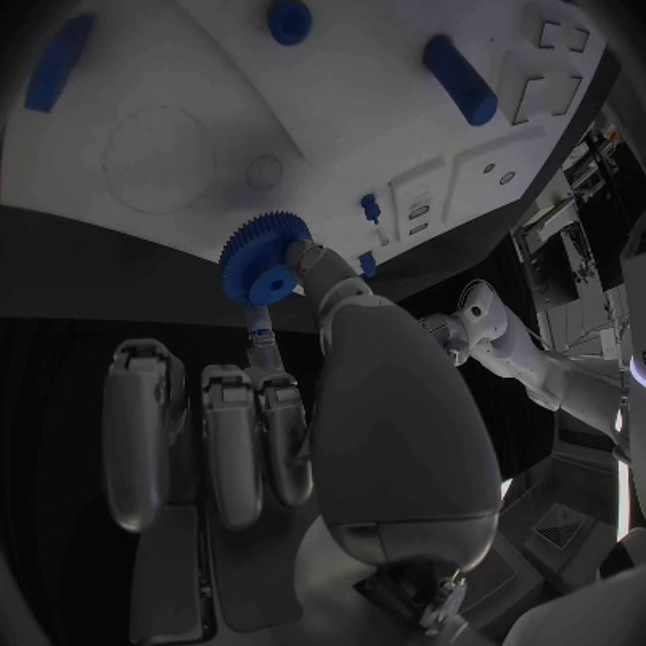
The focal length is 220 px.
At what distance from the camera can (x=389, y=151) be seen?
0.14m

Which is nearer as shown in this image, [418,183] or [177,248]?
[177,248]

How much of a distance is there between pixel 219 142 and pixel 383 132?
9.2 cm

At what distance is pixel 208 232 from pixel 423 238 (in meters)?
0.28

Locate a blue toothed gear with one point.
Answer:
(264, 256)

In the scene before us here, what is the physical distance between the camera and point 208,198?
0.394ft

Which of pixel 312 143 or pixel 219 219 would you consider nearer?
pixel 312 143

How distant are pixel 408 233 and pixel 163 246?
0.26 metres

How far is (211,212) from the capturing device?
5.16 inches

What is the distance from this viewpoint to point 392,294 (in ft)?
1.84

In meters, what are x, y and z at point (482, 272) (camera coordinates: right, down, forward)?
(0.984, -0.266, 1.116)

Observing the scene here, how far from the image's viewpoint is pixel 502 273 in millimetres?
1101

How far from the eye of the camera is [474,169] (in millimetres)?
163

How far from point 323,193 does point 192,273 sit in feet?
0.45

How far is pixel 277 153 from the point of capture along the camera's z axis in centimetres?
11.4

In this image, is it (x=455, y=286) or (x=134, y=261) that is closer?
(x=134, y=261)

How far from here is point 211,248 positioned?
0.529 feet

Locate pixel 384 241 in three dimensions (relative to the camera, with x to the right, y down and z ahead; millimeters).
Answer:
(70, -75, 236)
